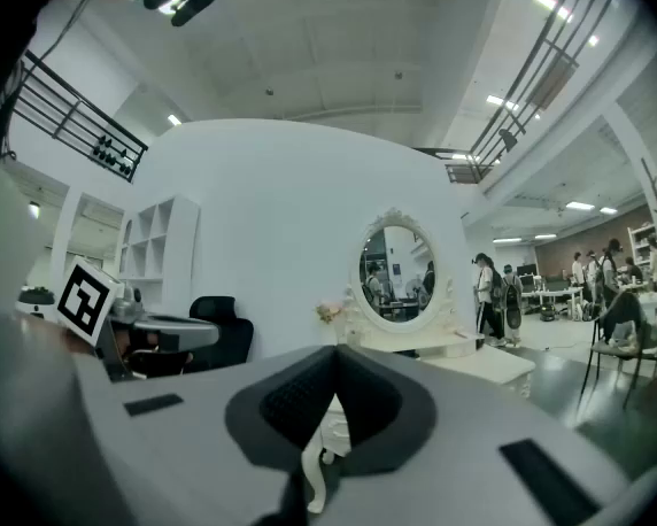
Prompt: I'd like to know the distance between the table at (466, 363) and the spot at (358, 176). Measure in inches.
Response: 49.4 inches.

Prompt: I want to know how far the table at (466, 363) is from the camera. Measure in inches.
Response: 24.4 inches.

Prompt: I want to know how far the spot at (406, 242) is from the spot at (265, 281). Measure in inches.
Response: 35.9 inches.

Prompt: Is the spot at (214, 301) less than 96 inches out from the lens?
Response: Yes.

Prompt: The spot at (294, 154) or the spot at (330, 314): which one is farther away from the camera?
Response: The spot at (294, 154).

Prompt: How far does the camera sit from the spot at (406, 242), in inches?
Response: 39.2 inches.

Prompt: Distance of the spot at (294, 154) relative to the spot at (330, 314), in inches?
Response: 47.7 inches.

